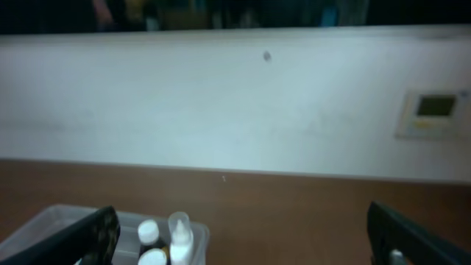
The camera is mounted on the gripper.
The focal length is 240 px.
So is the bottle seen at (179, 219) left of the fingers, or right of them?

left

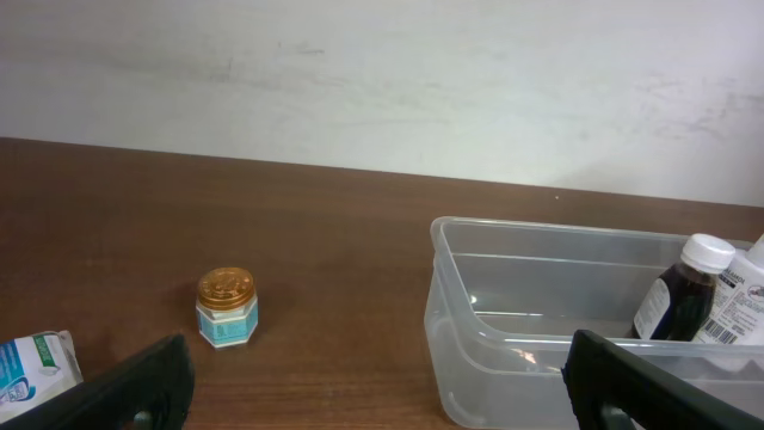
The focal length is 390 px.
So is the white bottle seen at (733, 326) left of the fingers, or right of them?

right

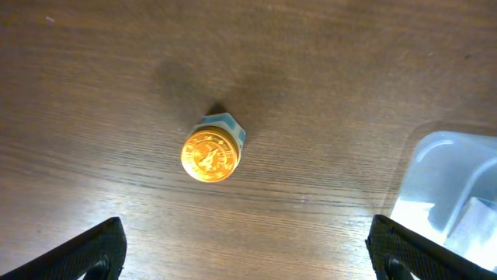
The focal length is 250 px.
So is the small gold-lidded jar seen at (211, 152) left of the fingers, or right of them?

left

